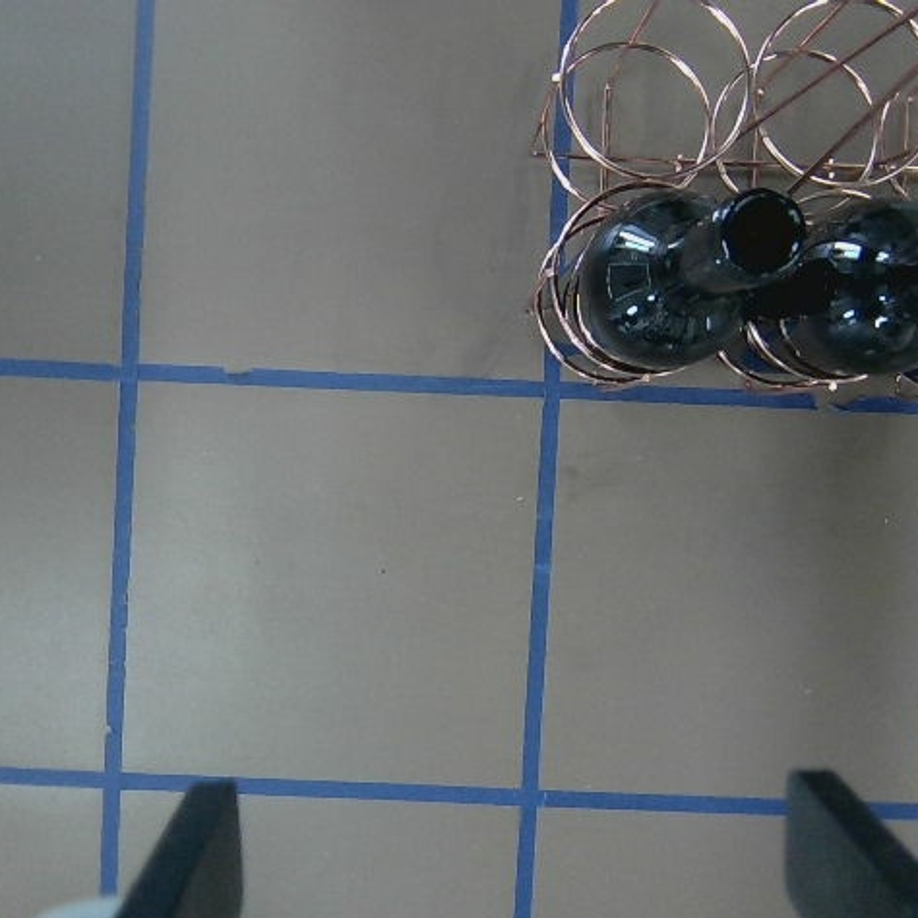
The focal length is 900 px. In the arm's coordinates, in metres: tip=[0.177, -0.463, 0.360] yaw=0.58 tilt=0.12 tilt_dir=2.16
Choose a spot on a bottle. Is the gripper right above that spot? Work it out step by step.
Bottle: pixel (671, 266)
Where the gripper would land: (465, 578)
Error right in the image ≈ 0.072 m
Error up in the image ≈ 0.131 m
Image right, in the arm's axes = (cos(yaw), sin(yaw)) = (cos(0.58), sin(0.58)) = (0.836, 0.548)
Image up, in the arm's axes = (-sin(yaw), cos(yaw)) = (-0.548, 0.836)
Move = error right * image right + error up * image up = 0.072 * (0.836, 0.548) + 0.131 * (-0.548, 0.836) = (-0.012, 0.149) m
Target = tip + move = (0.177, -0.463) + (-0.012, 0.149) = (0.165, -0.314) m
Length of the move = sqrt((-0.012)^2 + 0.149^2) = 0.149 m
Lined up (within 0.02 m)? 0.149 >= 0.02, so no
